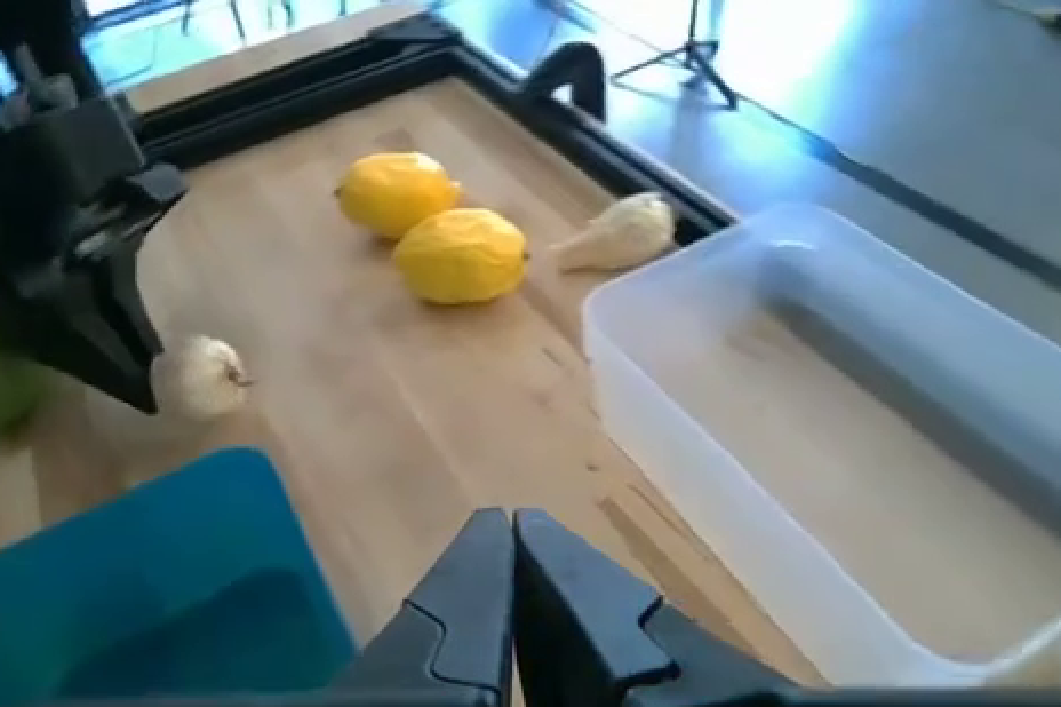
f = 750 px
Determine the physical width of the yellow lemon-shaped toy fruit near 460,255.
4.8 centimeters.
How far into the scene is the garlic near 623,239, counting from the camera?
39.5 centimeters.
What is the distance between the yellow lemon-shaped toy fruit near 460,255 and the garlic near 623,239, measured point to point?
8.8 centimeters.
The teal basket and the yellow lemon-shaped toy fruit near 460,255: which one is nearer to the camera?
The teal basket.
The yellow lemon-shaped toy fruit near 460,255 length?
6.8 centimeters.
